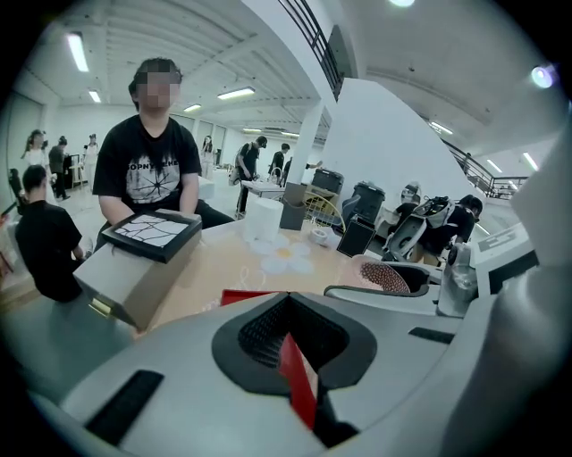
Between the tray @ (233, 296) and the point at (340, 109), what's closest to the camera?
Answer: Closer: the tray @ (233, 296)
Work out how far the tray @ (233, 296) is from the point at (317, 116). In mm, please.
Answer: Around 2939 mm.
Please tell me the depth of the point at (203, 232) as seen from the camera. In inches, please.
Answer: About 13.1 in.
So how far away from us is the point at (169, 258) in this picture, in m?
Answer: The depth is 0.142 m.
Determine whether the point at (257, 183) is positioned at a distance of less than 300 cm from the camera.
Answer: yes
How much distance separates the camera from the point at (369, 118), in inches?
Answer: It's 84.5 in away.
